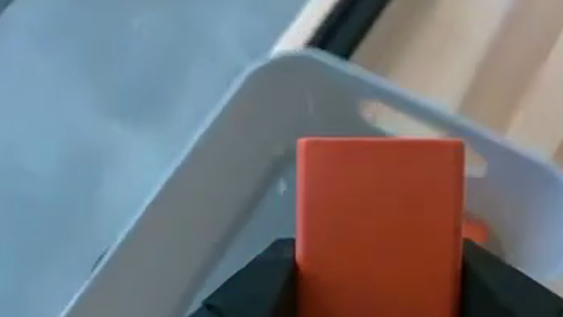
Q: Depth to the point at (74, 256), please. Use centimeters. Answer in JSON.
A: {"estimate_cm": 122.0}
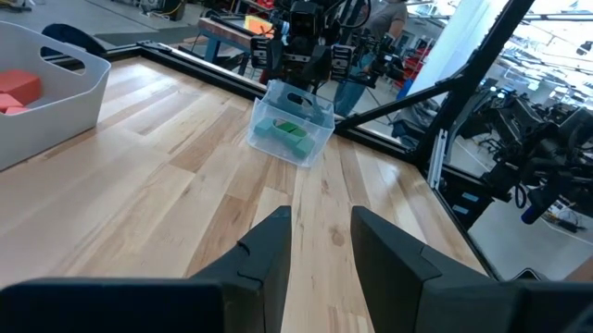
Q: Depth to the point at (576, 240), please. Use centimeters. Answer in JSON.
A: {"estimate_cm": 364.0}
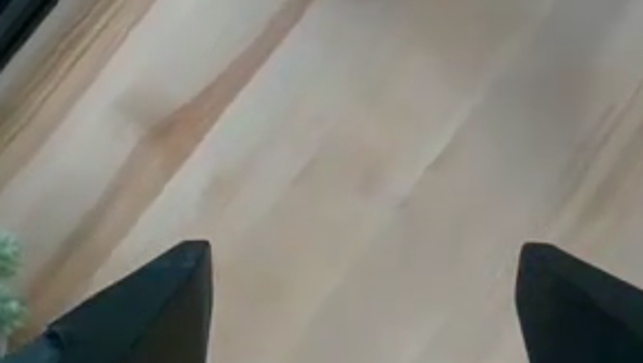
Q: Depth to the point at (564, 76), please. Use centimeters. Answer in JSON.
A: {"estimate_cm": 31.8}
